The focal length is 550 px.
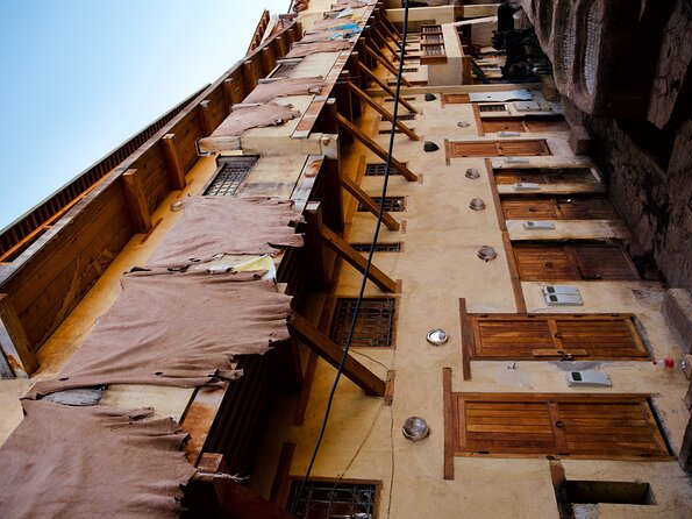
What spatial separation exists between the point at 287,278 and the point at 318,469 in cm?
188

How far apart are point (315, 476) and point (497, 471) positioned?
1.47m

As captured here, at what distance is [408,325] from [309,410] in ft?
4.96

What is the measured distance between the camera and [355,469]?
453 cm

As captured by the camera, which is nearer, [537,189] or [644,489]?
[644,489]

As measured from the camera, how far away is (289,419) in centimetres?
500

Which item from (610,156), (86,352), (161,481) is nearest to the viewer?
(161,481)

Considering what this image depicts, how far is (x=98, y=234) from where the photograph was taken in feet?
20.3

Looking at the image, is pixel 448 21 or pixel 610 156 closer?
pixel 610 156

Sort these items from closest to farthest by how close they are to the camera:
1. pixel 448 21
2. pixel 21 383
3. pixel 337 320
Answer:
pixel 21 383 < pixel 337 320 < pixel 448 21

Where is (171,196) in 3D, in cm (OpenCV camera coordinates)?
(-254, -92, 789)

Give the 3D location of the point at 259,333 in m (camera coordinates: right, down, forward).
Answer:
(-0.63, 0.54, 3.96)

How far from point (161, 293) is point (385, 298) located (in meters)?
2.82

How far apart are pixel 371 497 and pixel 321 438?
2.14 feet

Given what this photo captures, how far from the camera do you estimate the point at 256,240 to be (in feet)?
16.6

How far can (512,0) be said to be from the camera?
1411 cm

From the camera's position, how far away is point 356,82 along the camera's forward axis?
464 inches

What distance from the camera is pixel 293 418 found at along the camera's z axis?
4.99 m

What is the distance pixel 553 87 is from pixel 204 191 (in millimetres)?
7478

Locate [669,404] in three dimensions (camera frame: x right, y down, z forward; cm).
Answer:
(280, 125, 481)

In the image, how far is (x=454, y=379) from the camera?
17.2ft

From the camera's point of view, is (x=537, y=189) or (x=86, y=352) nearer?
(x=86, y=352)

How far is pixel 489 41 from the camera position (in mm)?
15090
